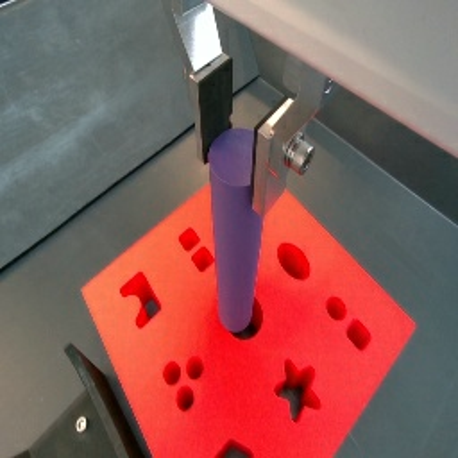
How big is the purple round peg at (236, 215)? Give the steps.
True span ~ 13.9 cm
Edge pixels: (230, 129), (244, 327)
Span in the image = sqrt((244 - 230)**2 + (327 - 129)**2) = 198 px
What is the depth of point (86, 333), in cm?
31.1
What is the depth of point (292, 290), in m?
0.273
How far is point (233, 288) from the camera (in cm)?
20.2
